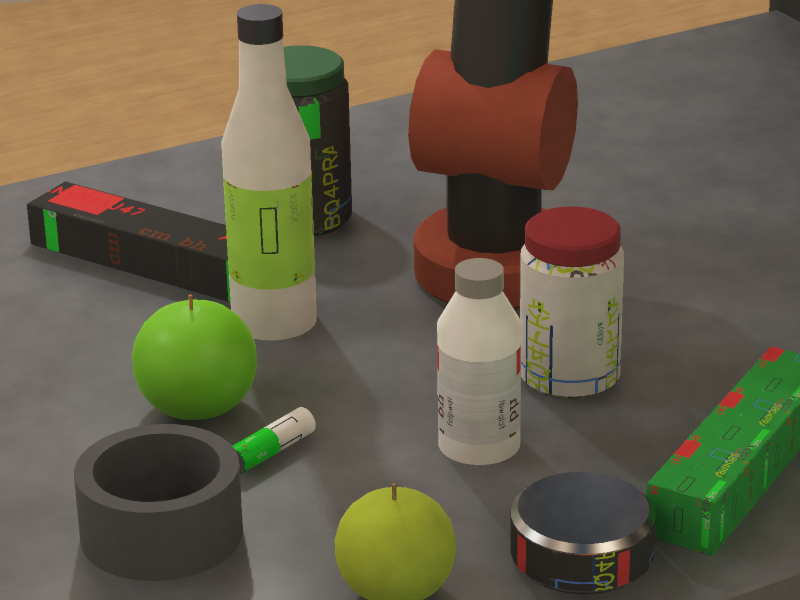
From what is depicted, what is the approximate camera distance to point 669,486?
1.384 metres

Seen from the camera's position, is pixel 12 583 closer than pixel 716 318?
Yes

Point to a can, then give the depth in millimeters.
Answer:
(582, 532), 1349 millimeters

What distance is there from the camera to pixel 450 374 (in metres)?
1.458

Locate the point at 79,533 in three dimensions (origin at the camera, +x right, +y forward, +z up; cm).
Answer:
(-19.2, 140.5, -14.0)

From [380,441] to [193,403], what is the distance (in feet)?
0.402

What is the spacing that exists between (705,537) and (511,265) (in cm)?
32.5

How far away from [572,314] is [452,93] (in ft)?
0.650

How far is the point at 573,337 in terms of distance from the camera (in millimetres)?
1520

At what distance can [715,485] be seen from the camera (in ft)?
4.542

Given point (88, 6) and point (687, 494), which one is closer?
point (687, 494)

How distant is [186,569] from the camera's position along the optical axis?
137.5 cm

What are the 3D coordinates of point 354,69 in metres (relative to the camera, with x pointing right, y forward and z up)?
(-0.080, 4.138, 0.407)

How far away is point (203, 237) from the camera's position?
1.692 metres

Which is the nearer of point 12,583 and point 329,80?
point 12,583

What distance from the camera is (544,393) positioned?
5.084 ft

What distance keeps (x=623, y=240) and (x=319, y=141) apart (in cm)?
23.9

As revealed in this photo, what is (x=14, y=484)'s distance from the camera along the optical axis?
4.821 ft
